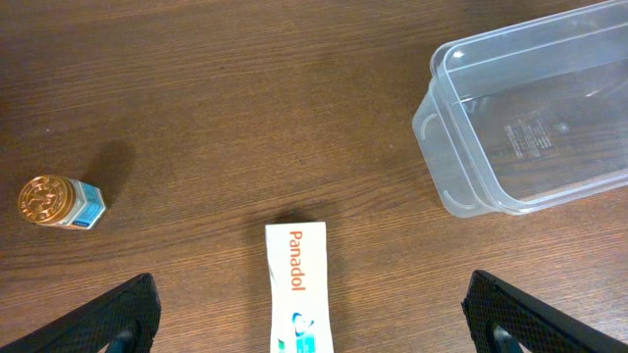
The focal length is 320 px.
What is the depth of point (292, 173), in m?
0.31
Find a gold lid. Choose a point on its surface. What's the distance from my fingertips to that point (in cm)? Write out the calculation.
Where the fingertips would meet: at (312, 290), depth ≈ 9.5 cm
Gold lid: at (49, 194), depth ≈ 24.6 cm
Ahead = object depth - fingertip depth = 24.6 - 9.5 = 15.1 cm
Right of the fingertips ≈ -20.7 cm
Down from the fingertips ≈ -2.0 cm
Total distance = sqrt(ahead^2 + right^2 + down^2) = sqrt(15.1^2 + (-20.7)^2 + (-2.0)^2) = 25.7 cm
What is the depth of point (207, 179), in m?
0.30
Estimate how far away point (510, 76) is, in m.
0.31
